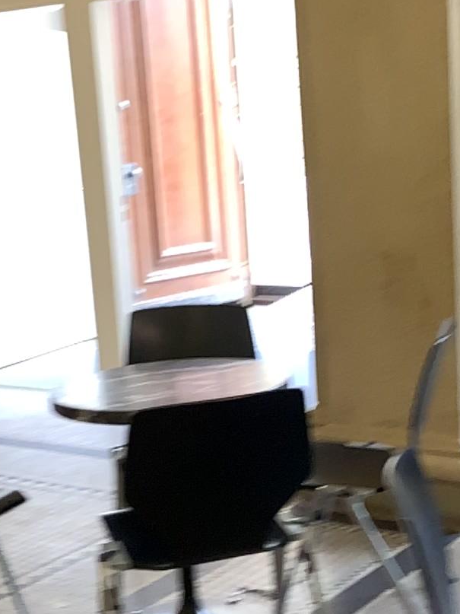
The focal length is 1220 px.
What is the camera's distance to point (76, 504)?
4517 mm

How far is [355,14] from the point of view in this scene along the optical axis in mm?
4082

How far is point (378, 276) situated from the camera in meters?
4.18

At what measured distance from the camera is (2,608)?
3605mm

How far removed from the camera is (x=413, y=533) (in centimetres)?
181

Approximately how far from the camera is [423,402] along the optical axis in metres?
4.13
